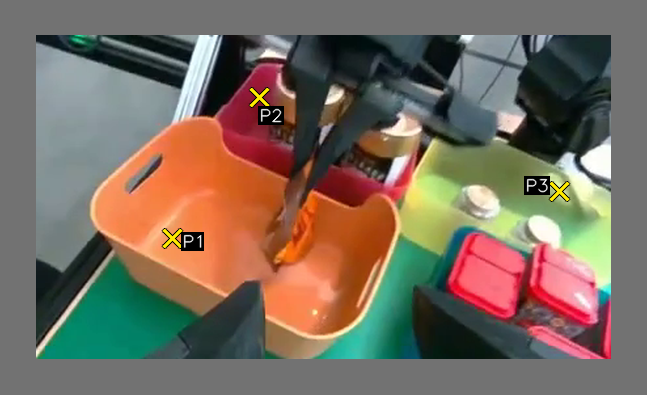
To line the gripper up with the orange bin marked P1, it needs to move 12.5 cm left.
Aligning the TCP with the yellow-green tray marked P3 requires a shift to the right.
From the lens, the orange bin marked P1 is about 37.1 cm away.
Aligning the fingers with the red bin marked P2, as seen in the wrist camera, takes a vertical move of 2.9 cm up.
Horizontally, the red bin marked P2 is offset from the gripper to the left.
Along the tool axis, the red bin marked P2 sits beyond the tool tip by 34.9 cm.
